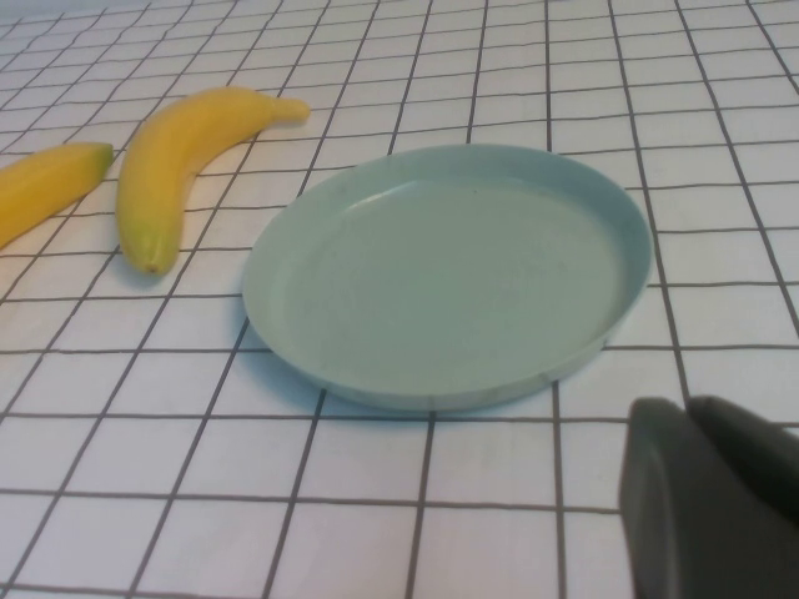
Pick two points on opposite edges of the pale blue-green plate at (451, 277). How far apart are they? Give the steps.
True size ≈ 18.7 cm
Edge pixels: (243, 296), (652, 259)
Size in the image = sqrt((652 - 243)^2 + (296 - 259)^2) = 411 px
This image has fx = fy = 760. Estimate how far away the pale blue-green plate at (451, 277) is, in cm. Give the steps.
Depth = focal length * true size / size in the image = 760 * 18.7 / 411 = 34.6 cm
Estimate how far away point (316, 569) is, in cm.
26.0
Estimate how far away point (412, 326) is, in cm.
34.5
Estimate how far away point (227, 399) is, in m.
0.329
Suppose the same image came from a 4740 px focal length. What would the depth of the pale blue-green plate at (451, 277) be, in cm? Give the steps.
Depth = focal length * true size / size in the image = 4740 * 18.7 / 411 = 215.7 cm
